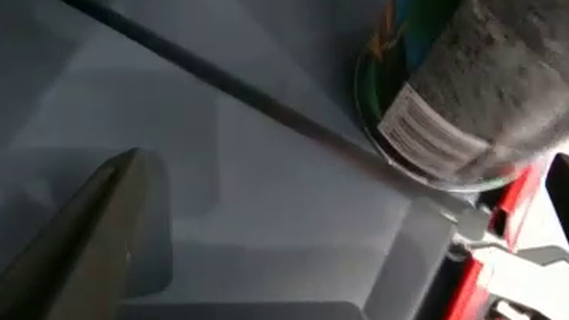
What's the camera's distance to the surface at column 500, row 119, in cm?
11.9 centimetres.

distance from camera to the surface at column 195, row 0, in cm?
18.8 centimetres.

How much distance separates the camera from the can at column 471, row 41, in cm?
10.5 centimetres.

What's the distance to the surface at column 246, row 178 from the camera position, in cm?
17.1 centimetres.

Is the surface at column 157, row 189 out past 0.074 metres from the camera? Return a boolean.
True

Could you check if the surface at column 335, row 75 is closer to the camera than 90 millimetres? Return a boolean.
False

